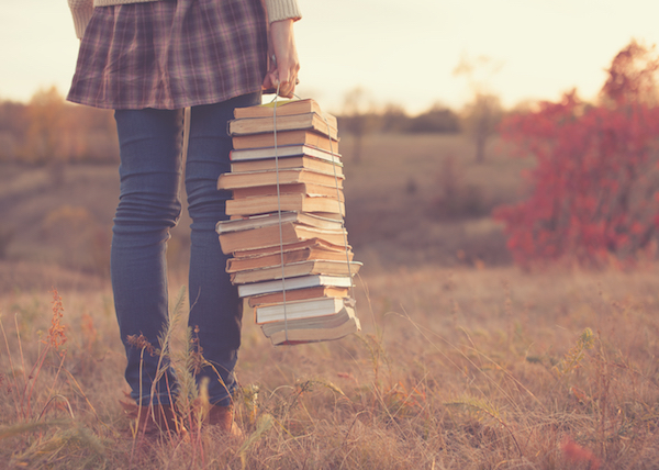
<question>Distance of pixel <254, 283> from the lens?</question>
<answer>1.26 meters.</answer>
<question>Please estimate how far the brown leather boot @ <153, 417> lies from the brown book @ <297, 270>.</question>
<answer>0.40 meters.</answer>
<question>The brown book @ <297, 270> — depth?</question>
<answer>1.24 meters.</answer>
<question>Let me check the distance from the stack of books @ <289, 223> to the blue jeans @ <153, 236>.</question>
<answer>0.30 meters.</answer>
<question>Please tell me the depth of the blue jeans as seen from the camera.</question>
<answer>1.28 meters.</answer>
